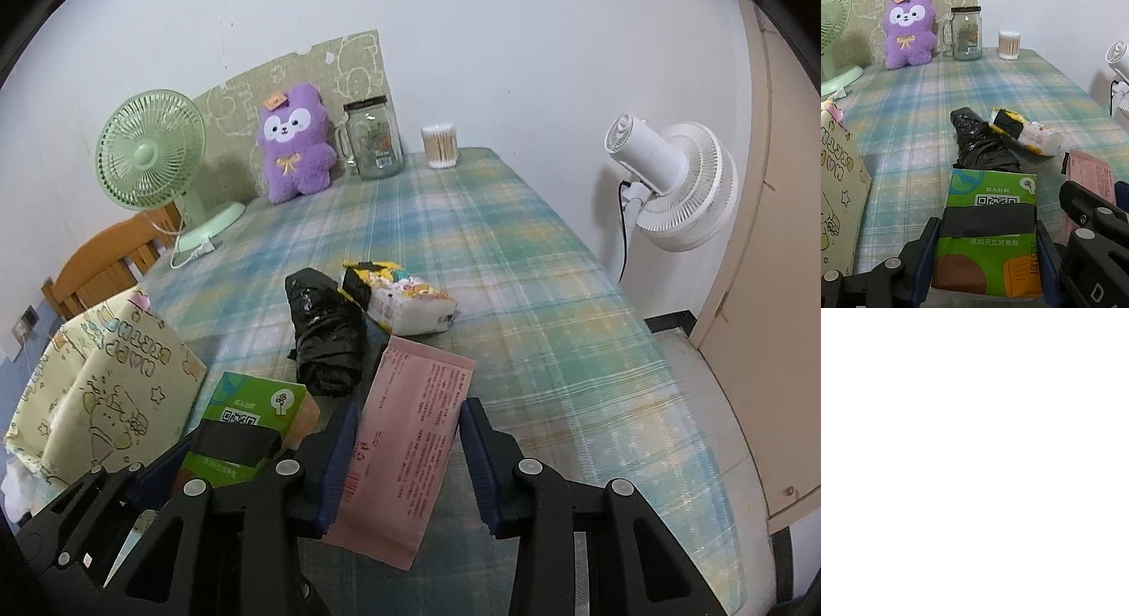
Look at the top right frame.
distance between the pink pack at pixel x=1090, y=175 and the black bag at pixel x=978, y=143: 4 inches
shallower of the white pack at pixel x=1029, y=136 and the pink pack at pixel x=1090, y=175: the pink pack
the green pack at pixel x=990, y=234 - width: 2 inches
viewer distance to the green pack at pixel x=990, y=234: 4 inches
